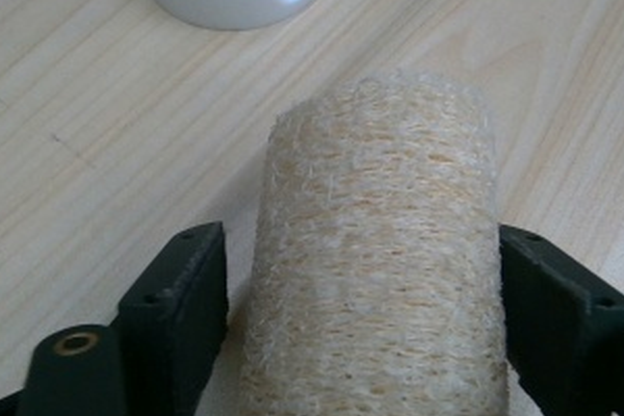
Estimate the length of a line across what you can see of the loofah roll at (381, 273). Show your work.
Real size: about 4.2 cm
Endpoints: (254, 272), (497, 275)
Size in the image = sqrt((497 - 254)^2 + (275 - 272)^2) = 243 px
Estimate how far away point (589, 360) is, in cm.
6.8
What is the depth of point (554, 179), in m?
0.128
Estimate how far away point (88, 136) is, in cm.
13.4
